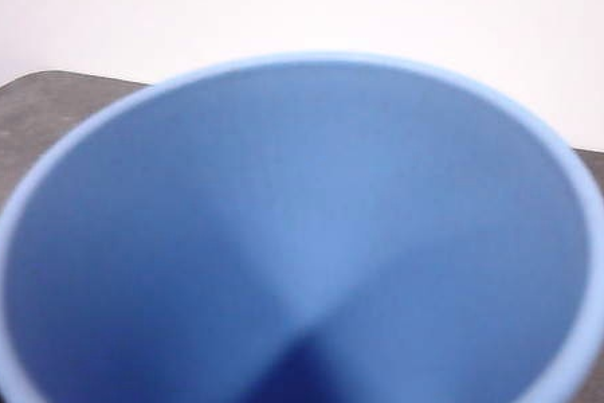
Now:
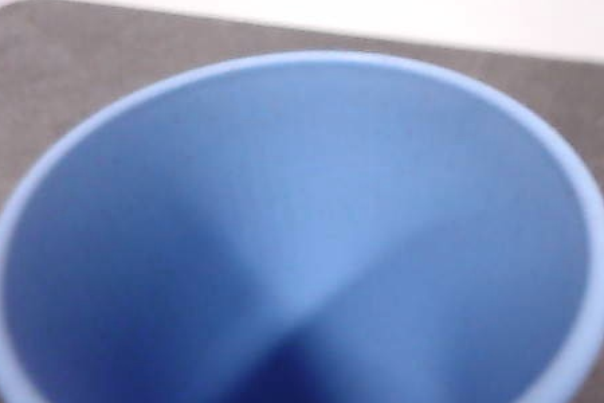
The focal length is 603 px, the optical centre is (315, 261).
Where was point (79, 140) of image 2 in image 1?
on the gripper
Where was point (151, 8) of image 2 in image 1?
[149, 84]
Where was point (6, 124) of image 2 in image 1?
hidden
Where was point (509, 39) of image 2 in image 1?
hidden
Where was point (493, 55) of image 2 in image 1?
hidden
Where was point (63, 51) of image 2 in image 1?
[73, 120]
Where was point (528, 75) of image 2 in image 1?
hidden
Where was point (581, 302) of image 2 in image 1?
on the gripper
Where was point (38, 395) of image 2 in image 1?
on the gripper
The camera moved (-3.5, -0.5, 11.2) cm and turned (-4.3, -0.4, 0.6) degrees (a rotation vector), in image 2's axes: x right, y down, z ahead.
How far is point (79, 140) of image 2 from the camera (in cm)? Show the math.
In image 1: it moves with the camera, so can't triangulate
Estimated depth ≈ 9.1 cm
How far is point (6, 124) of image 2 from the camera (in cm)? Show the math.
In image 1: hidden, so can't triangulate
Estimated depth ≈ 63.2 cm
